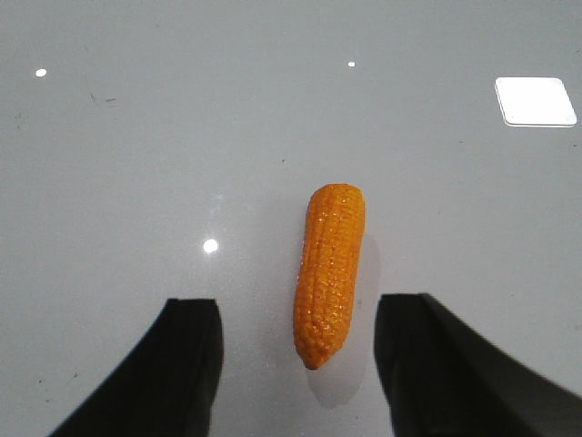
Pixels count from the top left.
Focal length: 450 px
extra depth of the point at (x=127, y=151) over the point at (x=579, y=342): 12.2 centimetres
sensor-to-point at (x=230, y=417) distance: 28.3 centimetres
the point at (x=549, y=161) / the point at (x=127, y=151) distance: 37.7 centimetres
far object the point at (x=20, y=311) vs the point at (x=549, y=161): the point at (x=549, y=161)
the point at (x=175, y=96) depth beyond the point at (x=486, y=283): 13.8 centimetres
